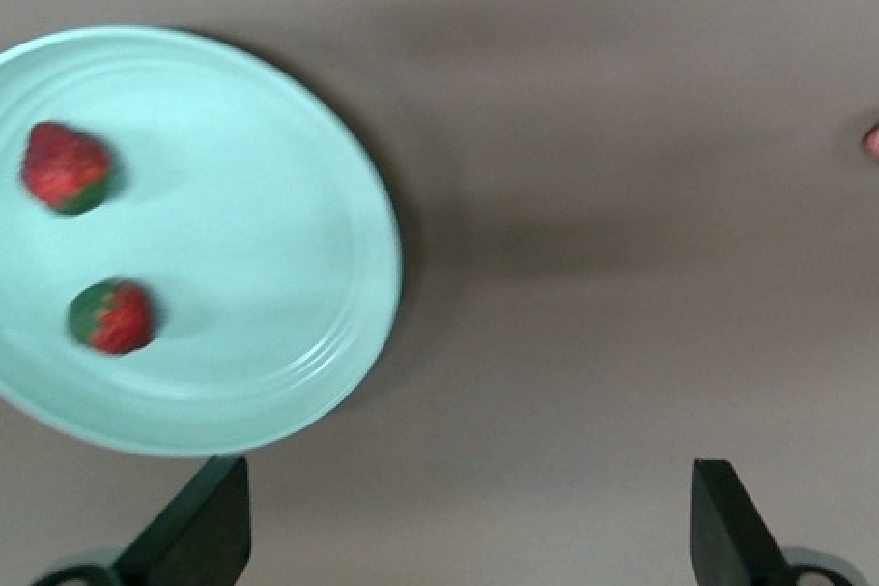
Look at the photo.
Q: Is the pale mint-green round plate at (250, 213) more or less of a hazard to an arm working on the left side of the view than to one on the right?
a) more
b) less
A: a
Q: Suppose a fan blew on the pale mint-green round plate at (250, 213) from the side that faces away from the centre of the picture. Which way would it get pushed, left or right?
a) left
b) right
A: b
